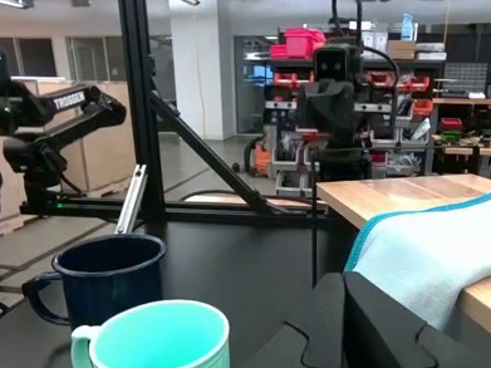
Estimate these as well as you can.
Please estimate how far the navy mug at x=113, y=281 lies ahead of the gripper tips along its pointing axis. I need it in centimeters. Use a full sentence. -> Looking down the gripper's axis, the fingertips are behind the navy mug at x=113, y=281 by 22.4 centimeters.
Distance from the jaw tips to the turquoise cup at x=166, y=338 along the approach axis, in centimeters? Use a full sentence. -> The remaining forward travel before the fingers are even with the turquoise cup at x=166, y=338 is 15.2 centimeters.
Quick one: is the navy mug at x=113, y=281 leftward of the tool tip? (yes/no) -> Yes
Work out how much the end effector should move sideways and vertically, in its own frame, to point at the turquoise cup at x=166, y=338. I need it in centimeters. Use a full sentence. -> The alignment correction needed for the turquoise cup at x=166, y=338 in the gripper's own frame is 11.0 centimeters left and 13.1 centimeters down.
